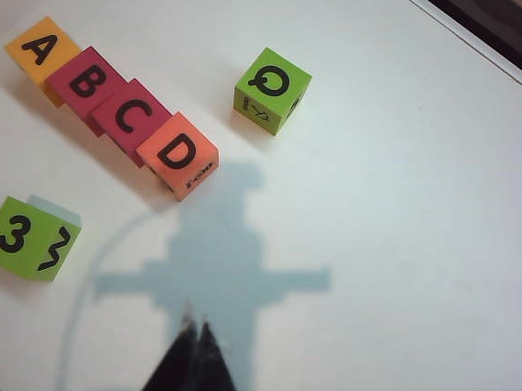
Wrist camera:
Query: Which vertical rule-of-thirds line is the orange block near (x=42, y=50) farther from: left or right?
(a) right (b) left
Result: (a)
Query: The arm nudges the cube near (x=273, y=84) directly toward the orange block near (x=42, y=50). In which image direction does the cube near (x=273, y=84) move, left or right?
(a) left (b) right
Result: (a)
